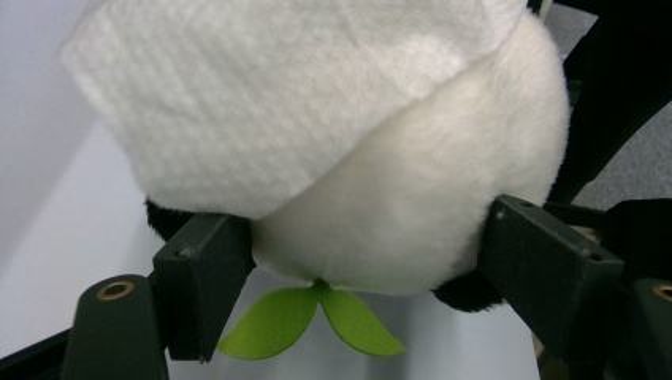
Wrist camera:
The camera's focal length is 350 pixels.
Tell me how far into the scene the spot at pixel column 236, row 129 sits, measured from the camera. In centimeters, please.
7.5 centimeters, roughly.
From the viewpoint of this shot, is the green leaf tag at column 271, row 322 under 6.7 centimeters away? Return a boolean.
false
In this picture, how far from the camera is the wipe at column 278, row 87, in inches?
That's 2.9 inches.
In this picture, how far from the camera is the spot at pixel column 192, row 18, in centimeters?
It's roughly 8.0 centimeters from the lens.
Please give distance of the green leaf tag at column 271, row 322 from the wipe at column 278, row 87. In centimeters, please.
Looks like 6.2 centimeters.
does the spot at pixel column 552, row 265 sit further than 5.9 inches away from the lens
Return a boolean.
false
